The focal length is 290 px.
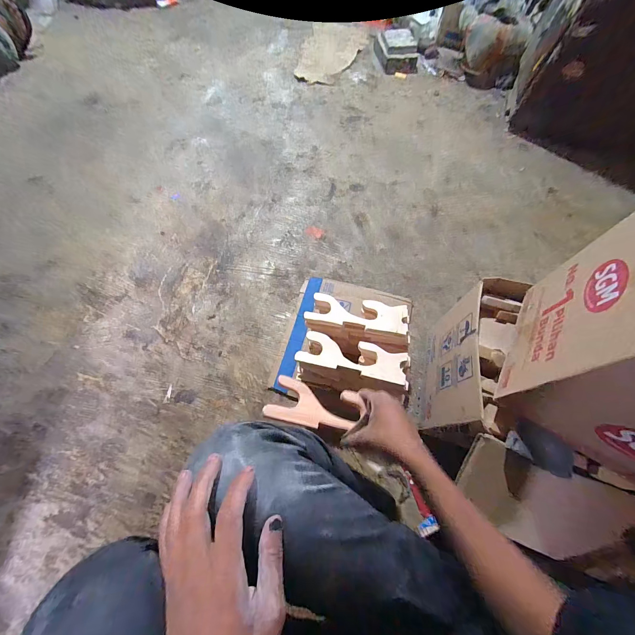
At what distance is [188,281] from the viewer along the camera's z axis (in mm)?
861

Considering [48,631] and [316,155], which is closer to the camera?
[48,631]

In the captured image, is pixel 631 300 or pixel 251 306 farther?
pixel 251 306

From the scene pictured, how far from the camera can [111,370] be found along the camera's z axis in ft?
2.43

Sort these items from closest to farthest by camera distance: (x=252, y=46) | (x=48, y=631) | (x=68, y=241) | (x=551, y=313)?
(x=48, y=631)
(x=551, y=313)
(x=68, y=241)
(x=252, y=46)

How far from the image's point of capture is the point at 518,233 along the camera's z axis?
0.99 meters

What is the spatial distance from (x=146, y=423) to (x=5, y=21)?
1873 millimetres

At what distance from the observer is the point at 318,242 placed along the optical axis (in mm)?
943

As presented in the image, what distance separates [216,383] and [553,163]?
147.8 centimetres

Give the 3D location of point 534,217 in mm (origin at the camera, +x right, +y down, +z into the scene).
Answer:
(757, -347, 1016)

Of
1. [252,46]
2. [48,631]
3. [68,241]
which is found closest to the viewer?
[48,631]

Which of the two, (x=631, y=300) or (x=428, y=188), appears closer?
(x=631, y=300)

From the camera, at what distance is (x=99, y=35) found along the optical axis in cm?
154.4

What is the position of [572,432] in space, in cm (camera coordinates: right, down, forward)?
(38.7, 17.5, 44.2)

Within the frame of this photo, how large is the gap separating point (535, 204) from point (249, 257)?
103.4 centimetres

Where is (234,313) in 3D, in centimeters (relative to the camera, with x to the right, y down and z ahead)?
(-23.1, -1.0, 81.3)

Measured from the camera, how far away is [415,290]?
0.88 metres

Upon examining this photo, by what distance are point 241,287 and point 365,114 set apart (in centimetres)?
96.6

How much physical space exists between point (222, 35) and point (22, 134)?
1085 mm

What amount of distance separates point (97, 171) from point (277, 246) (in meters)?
0.77

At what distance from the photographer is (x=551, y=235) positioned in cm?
96.1

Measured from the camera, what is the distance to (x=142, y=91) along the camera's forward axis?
1.29 metres

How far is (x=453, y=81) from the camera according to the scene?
134.9cm
